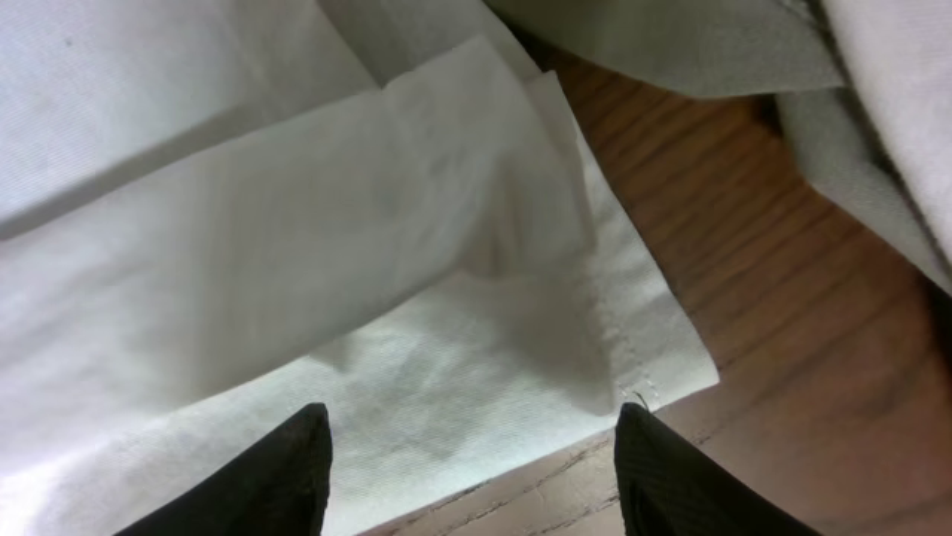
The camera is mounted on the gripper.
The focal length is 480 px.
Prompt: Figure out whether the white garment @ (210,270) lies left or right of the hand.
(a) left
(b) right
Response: (a)

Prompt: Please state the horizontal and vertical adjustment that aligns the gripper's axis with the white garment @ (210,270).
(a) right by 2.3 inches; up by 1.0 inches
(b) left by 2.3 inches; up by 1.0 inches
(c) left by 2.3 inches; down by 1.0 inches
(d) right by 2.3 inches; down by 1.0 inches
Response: (b)

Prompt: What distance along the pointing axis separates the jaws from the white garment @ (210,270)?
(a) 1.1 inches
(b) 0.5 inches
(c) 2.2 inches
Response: (a)

